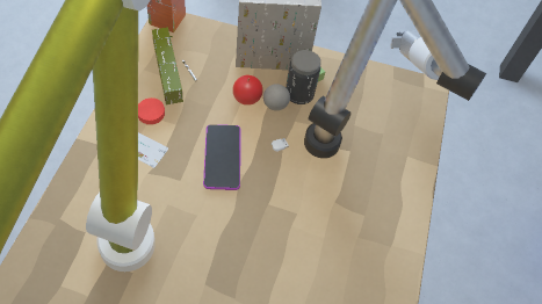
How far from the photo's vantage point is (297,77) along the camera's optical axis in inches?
45.30

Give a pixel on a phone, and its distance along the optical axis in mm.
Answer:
(222, 158), 1133 mm

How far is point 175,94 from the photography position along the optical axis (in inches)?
46.34

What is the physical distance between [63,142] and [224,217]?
1375mm

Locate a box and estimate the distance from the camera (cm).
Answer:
(275, 23), 115.2 cm

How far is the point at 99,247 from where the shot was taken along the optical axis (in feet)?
3.23

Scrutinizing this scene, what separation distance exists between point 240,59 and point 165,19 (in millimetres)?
210

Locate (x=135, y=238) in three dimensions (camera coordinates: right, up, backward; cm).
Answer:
(-22.0, -14.0, -90.6)

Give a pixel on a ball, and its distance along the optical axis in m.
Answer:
(276, 96), 1.172 m

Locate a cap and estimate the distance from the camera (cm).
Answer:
(151, 110), 116.8 cm

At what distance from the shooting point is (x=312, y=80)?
1.16 meters

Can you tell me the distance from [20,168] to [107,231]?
402 millimetres

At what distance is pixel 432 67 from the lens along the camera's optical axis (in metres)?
1.08

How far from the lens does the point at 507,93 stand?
2.54 metres

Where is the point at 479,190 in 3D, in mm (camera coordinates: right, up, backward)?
(779, -140, -2276)

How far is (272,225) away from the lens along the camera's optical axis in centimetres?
107.7

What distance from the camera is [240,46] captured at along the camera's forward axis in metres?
1.21
